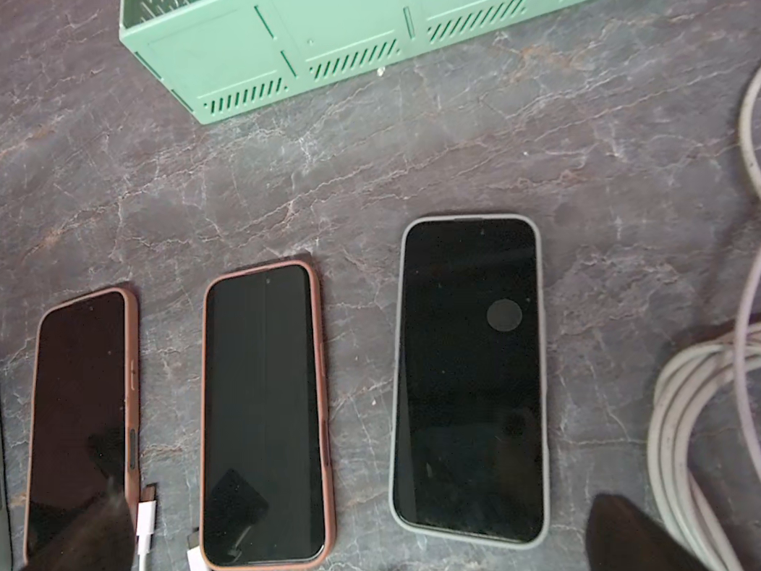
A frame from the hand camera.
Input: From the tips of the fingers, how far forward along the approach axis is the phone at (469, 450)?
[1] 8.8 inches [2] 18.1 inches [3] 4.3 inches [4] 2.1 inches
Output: 3
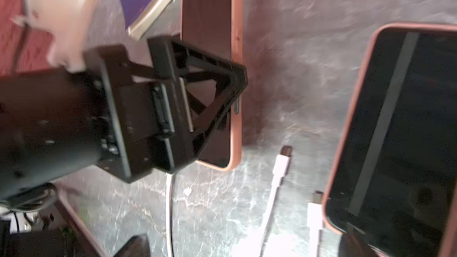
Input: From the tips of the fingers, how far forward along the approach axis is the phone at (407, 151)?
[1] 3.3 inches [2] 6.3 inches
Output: 1
